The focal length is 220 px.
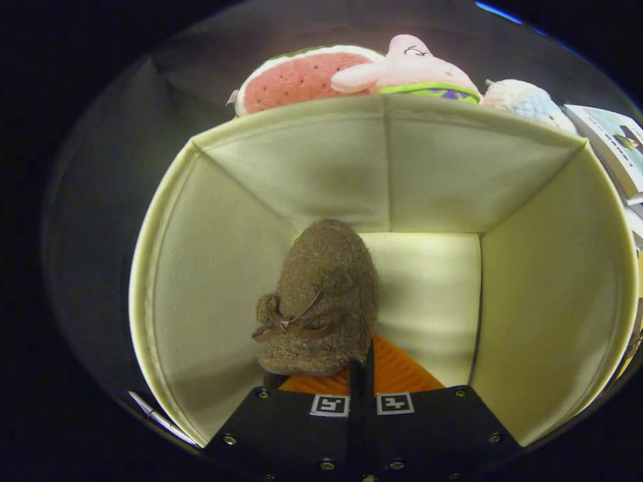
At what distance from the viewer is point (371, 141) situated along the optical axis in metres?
0.085

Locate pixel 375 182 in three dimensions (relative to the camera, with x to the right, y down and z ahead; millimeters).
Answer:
(30, -39, 119)

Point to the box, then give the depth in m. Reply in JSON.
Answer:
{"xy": [532, 294], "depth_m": 0.084}

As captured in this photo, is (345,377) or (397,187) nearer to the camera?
(345,377)

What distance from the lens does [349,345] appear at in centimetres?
10.0

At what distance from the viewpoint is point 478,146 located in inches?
2.65

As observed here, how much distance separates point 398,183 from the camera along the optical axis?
0.115m

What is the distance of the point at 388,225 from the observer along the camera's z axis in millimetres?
187

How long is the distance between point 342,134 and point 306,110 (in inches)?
0.81

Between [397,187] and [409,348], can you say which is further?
[409,348]

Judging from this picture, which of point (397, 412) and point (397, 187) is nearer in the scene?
point (397, 412)

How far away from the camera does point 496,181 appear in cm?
8.8

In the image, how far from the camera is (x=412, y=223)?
17.4 cm

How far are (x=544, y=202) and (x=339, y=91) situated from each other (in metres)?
0.259

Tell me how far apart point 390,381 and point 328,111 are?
131 mm

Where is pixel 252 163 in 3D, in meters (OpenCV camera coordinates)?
(-0.040, -0.049, 0.112)

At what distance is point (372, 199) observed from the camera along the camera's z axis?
142mm

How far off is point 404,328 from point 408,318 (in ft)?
0.035
